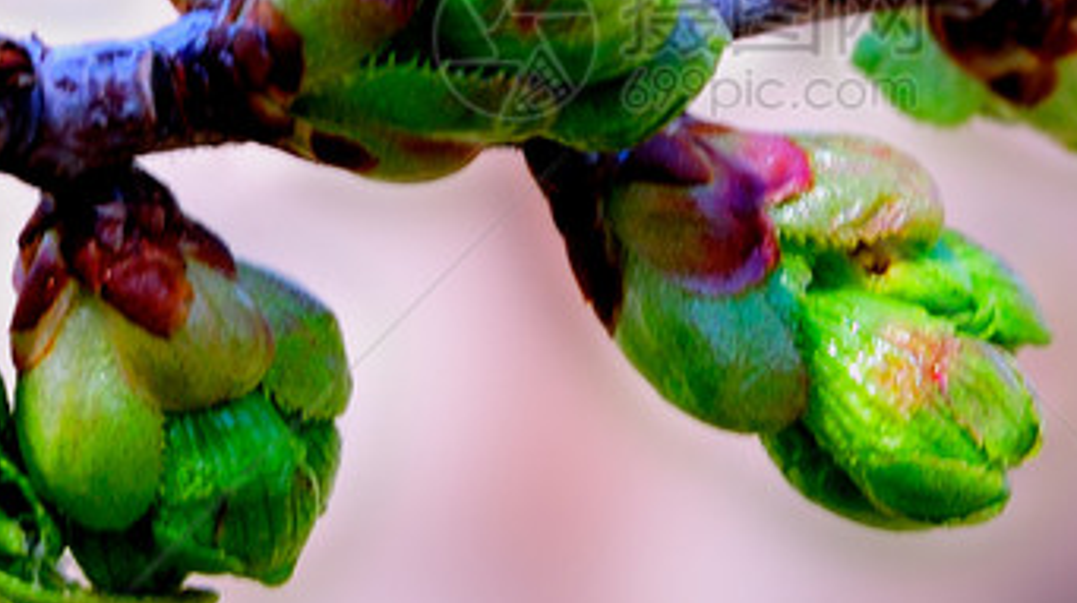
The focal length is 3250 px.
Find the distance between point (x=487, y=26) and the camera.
78 mm
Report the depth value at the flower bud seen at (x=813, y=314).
88 mm
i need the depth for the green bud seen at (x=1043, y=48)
99 mm
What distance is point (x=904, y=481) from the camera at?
86 mm
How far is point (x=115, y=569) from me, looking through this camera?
83 mm
